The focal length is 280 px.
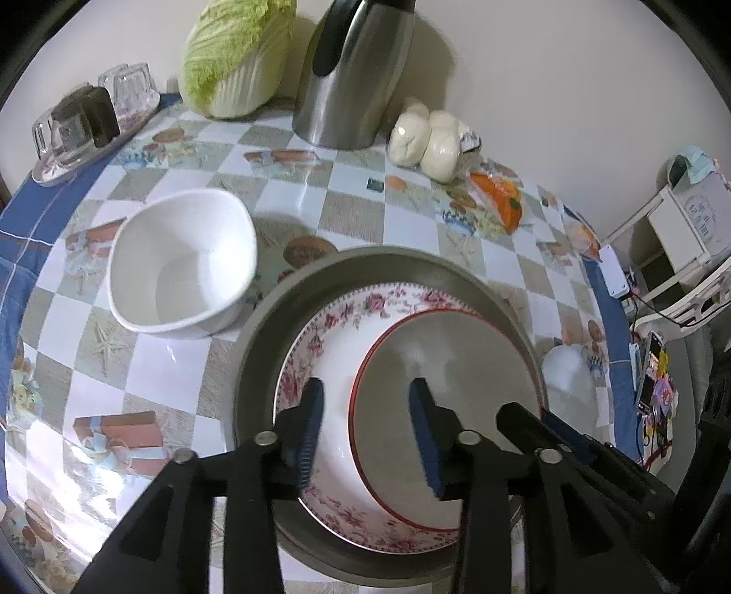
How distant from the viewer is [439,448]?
0.249ft

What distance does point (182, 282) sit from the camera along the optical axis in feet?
0.65

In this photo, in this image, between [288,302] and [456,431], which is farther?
[288,302]

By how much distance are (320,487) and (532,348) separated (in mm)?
193

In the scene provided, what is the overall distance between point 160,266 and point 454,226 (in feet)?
1.05

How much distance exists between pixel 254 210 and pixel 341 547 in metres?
0.28

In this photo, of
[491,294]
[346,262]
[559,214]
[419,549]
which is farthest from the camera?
[559,214]

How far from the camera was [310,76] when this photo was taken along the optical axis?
24.5cm

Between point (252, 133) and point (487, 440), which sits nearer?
point (487, 440)

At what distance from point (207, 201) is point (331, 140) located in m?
0.21

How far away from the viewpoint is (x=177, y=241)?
0.19 m

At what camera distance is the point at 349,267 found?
188 millimetres

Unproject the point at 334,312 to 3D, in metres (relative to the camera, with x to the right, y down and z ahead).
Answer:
(-0.019, -0.001, 0.173)

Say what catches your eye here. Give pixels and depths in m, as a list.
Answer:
- red-rimmed bowl (447, 365): 0.149 m
- floral plate (320, 329): 0.168 m
- round metal tray (256, 347): 0.146 m
- white square bowl (182, 269): 0.203 m

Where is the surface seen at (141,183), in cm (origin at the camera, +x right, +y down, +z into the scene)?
(-25.6, -14.9, 21.9)

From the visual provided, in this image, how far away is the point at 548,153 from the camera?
0.41m

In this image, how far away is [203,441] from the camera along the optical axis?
160 millimetres

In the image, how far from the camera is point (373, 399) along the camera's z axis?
120 millimetres
